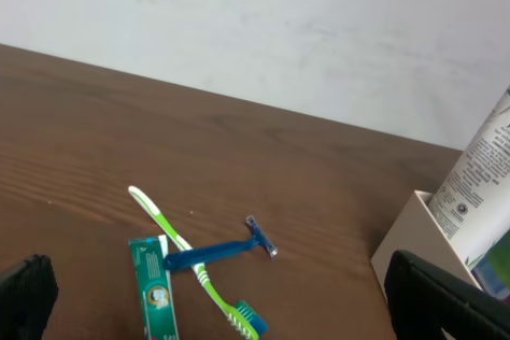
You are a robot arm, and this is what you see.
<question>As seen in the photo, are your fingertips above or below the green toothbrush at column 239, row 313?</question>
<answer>above</answer>
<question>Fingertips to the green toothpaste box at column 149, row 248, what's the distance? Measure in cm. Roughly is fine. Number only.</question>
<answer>21</answer>
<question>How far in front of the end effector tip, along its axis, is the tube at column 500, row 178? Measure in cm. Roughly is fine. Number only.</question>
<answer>14</answer>
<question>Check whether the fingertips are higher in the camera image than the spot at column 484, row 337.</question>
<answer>yes</answer>
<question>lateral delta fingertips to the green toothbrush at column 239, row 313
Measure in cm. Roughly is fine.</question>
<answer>2 to the right</answer>
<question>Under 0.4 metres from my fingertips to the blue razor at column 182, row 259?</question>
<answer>yes</answer>
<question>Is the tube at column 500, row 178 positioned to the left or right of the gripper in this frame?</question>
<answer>right</answer>
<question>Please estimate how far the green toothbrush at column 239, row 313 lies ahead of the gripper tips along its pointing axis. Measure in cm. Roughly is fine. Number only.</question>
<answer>11</answer>
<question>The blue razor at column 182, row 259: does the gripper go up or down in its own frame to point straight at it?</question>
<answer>down</answer>
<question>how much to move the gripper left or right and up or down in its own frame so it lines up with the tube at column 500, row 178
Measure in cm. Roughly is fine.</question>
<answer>20 to the right, 5 down</answer>
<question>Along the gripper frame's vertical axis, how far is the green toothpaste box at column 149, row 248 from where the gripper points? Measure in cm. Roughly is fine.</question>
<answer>13 down</answer>
